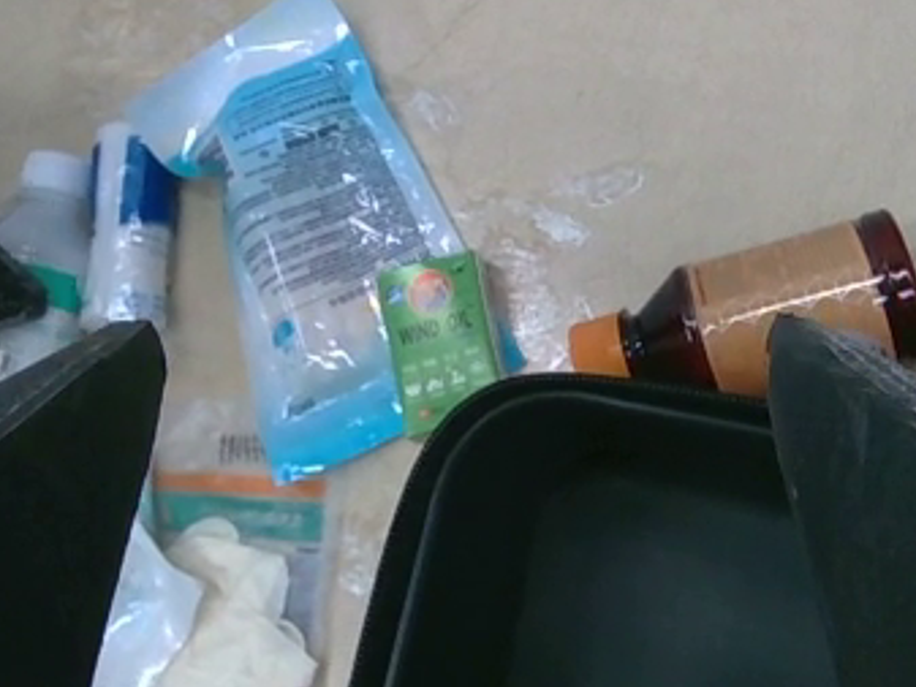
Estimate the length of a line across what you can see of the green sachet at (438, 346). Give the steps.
Physical span: about 3.7 cm
Edge pixels: (388, 356), (498, 335)
Apparent span = sqrt((498 - 388)^2 + (356 - 335)^2) = 112 px
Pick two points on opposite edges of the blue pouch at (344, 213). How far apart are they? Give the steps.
Physical span: about 7.5 cm
Edge pixels: (232, 259), (427, 181)
Apparent span = sqrt((427 - 232)^2 + (259 - 181)^2) = 210 px
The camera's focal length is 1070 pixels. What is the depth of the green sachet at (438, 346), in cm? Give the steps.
Distance from the camera = focal length * physical span / apparent span = 1070 * 3.7 / 112 = 35.3 cm
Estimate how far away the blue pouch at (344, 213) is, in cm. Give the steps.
Distance from the camera = focal length * physical span / apparent span = 1070 * 7.5 / 210 = 38.2 cm
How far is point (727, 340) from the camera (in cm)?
29.1
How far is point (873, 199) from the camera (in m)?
0.333
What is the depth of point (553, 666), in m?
0.318
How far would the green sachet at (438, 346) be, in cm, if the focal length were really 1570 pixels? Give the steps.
Distance from the camera = focal length * physical span / apparent span = 1570 * 3.7 / 112 = 51.9 cm
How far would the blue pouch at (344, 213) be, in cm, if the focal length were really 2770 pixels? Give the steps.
Distance from the camera = focal length * physical span / apparent span = 2770 * 7.5 / 210 = 98.9 cm
